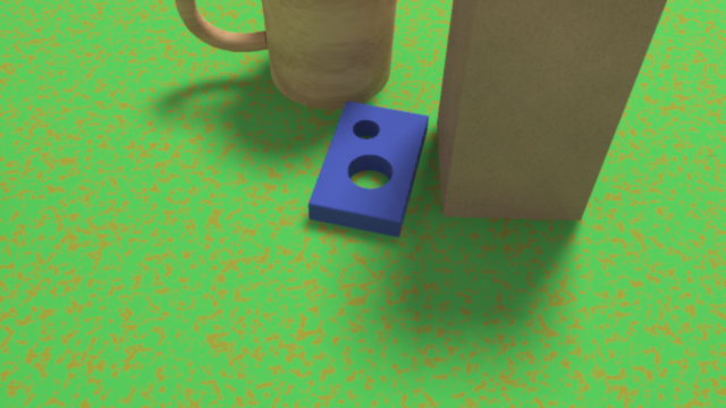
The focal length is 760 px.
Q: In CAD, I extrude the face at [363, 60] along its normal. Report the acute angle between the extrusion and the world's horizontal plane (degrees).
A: 1 deg.
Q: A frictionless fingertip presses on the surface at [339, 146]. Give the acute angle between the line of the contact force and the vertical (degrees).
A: 0 deg.
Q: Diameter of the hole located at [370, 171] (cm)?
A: 2.2 centimetres.
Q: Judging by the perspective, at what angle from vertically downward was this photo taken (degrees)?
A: 39 deg.
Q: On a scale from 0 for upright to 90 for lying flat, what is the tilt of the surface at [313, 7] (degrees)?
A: 1 deg.
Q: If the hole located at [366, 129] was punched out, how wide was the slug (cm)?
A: 1.4 centimetres.
